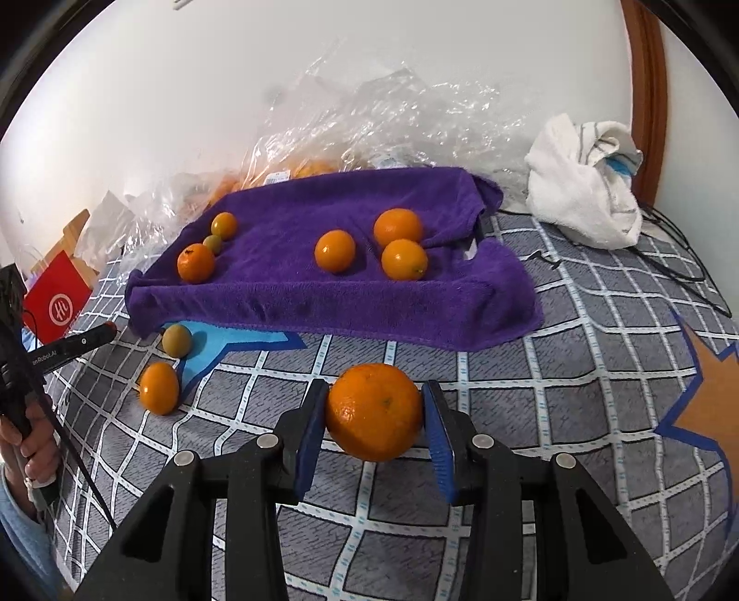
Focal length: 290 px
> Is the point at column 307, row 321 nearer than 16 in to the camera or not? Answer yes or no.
yes
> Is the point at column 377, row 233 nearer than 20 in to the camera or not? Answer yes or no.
yes
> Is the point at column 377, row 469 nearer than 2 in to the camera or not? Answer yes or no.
no
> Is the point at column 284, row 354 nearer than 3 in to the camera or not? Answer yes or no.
no
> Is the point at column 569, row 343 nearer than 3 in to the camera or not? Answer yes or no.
no
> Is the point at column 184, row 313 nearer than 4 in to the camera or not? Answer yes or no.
no
